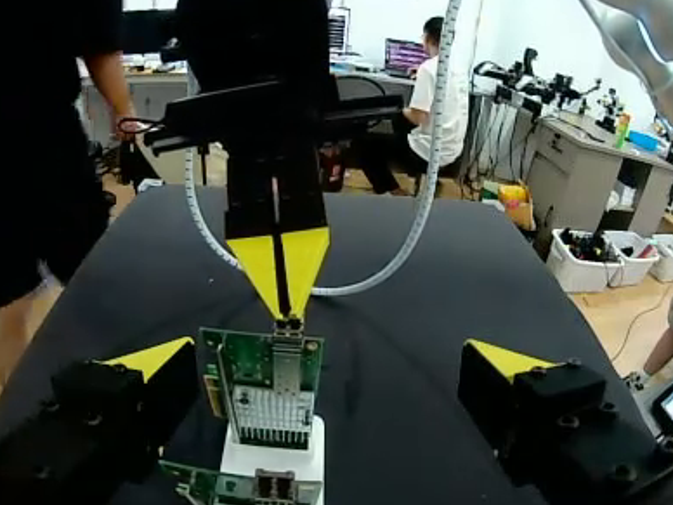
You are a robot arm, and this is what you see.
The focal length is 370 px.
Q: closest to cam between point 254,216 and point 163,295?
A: Point 254,216 is the nearer one.
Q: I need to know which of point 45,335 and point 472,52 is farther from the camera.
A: Point 472,52 is deeper.
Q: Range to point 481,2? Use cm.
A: Approximately 227.6 cm.
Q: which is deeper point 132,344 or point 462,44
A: I think point 462,44.
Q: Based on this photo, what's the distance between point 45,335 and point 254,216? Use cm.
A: Best guess: 32.8 cm.
